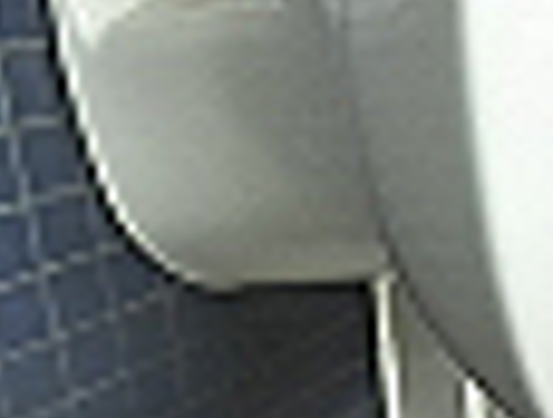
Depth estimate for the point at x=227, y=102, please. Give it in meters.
0.549 m.
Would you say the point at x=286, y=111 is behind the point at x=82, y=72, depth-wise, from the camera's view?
No.
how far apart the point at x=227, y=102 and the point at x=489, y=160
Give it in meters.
0.247 m.
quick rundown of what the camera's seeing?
Blurry close-up of a smooth, pale grey-white object with a rounded corner, with dark blue tiles and light grout lines behind it. A curved grey band and a bright white surface fill the right side. Too blurry to say for sure what the pale objects are.
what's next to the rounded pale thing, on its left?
dark blue tiles
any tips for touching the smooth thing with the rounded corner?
Approach slowly and make light contact, since its surface looks smooth and the view is too blurry to judge its edges well.
